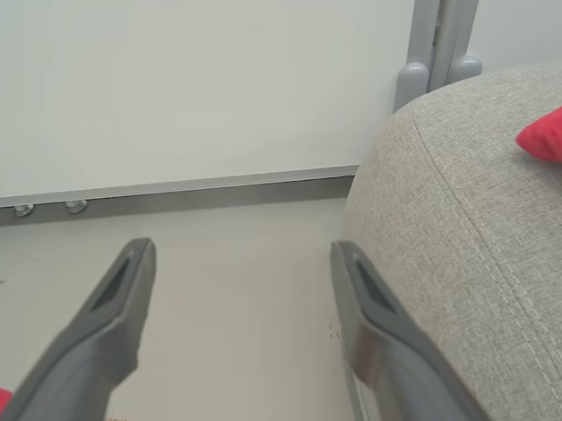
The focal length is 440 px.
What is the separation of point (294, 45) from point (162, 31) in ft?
0.546

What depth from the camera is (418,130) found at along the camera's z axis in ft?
1.056

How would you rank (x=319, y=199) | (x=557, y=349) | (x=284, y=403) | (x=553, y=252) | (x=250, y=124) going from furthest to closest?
(x=319, y=199), (x=250, y=124), (x=284, y=403), (x=553, y=252), (x=557, y=349)

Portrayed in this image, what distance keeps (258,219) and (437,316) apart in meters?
0.502

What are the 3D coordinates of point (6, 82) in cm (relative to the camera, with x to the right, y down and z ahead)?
(-37.1, -17.4, 55.3)

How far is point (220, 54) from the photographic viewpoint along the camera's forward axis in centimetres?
56.2

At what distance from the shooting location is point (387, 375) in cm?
7.7

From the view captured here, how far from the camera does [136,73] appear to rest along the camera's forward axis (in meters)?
0.567

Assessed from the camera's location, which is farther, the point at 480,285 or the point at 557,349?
the point at 480,285

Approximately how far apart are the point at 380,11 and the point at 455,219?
38.5cm

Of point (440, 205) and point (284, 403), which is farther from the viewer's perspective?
point (284, 403)

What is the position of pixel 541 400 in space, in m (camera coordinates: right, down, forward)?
(0.102, 0.075, 0.182)

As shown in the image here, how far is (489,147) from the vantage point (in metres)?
0.274

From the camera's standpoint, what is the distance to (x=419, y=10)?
556mm

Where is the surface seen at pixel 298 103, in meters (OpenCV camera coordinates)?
(0.022, -0.148, 0.620)

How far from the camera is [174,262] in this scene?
662 millimetres

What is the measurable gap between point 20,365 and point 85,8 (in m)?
0.464

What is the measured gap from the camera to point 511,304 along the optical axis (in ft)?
0.689

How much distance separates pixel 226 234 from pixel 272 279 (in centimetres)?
12.0

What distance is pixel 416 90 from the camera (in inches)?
24.01

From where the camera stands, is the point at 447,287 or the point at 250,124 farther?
the point at 250,124

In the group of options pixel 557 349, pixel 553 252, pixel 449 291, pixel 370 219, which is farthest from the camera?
pixel 370 219

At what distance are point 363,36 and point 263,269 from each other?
339 millimetres
